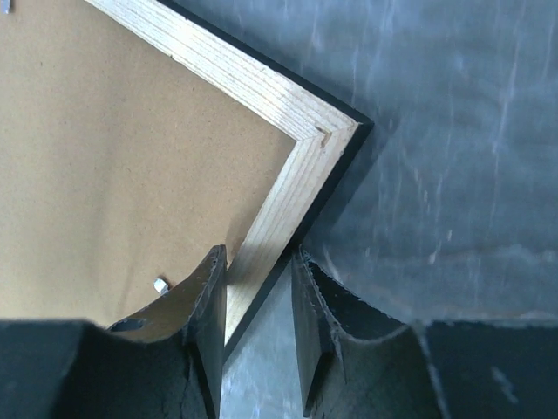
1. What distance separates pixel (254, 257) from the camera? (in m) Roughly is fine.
0.15 m
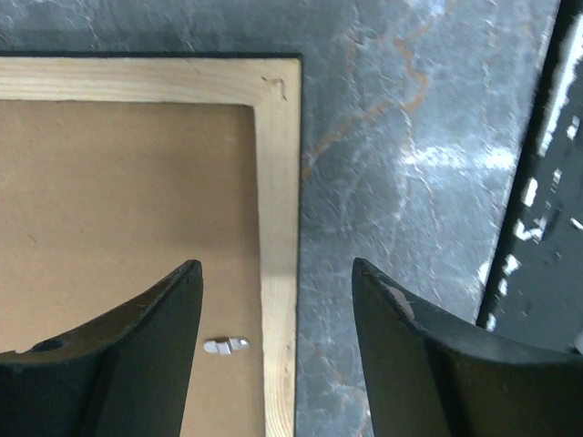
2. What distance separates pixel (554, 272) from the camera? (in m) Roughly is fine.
0.17 m
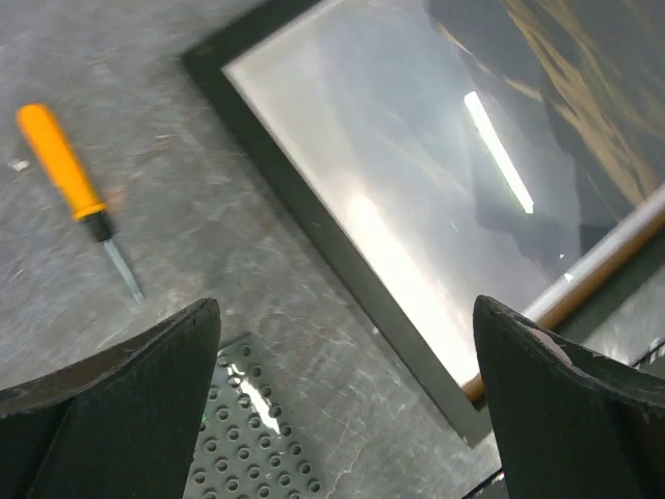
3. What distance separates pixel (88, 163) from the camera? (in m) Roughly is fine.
0.29 m
